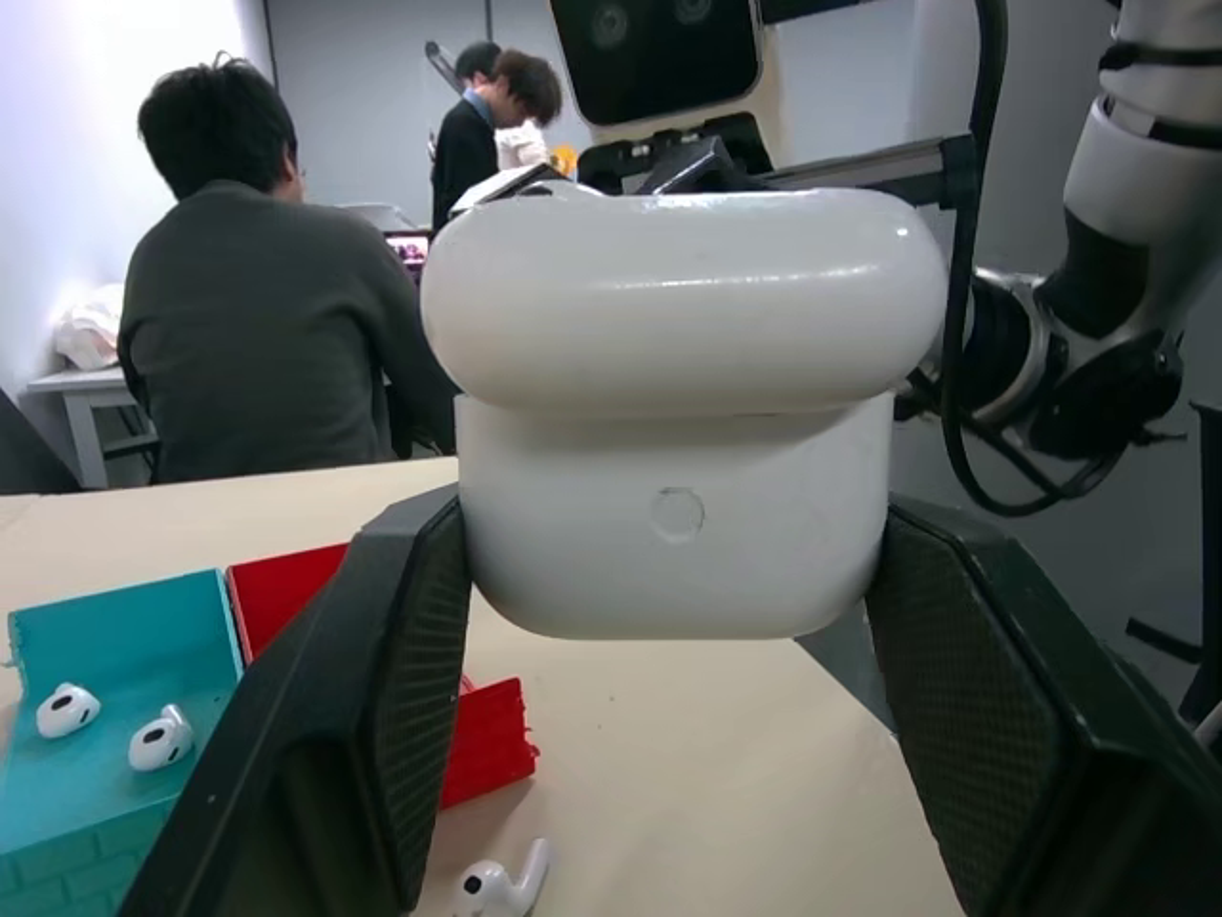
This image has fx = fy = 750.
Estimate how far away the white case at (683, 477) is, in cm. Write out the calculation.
True span ~ 4.8 cm
Edge pixels: (683, 197), (683, 639)
Span in pixels = 639 - 197 = 442 px
Distance = focal length * true span / span in pixels = 750 * 4.8 / 442 = 8.1 cm
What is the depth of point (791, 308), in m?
0.07
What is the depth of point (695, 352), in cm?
7.2
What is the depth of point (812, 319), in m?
0.07
